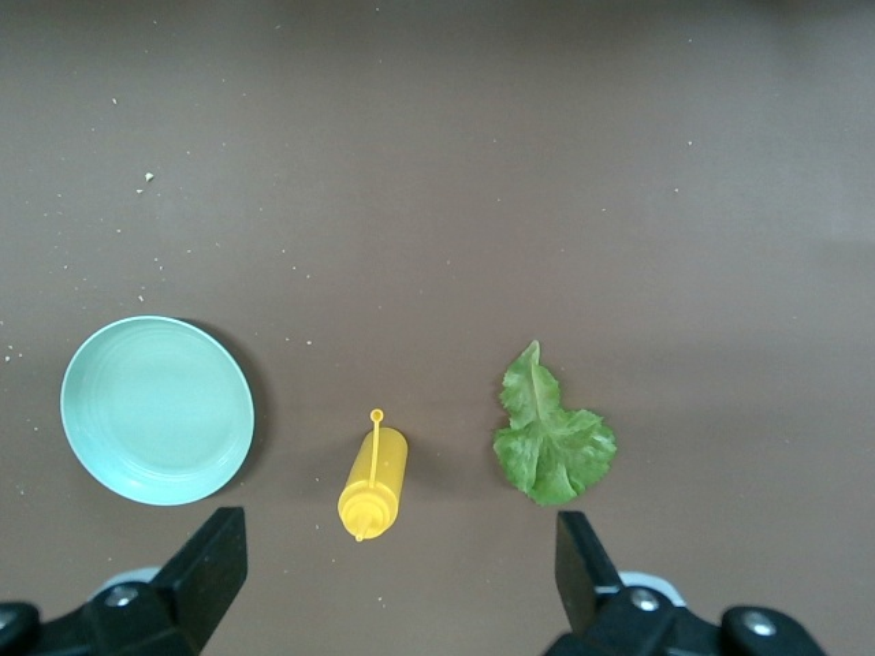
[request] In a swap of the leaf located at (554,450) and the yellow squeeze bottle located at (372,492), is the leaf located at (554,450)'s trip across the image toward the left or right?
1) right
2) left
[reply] 2
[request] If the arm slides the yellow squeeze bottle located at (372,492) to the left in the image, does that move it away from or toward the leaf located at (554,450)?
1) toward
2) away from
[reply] 2
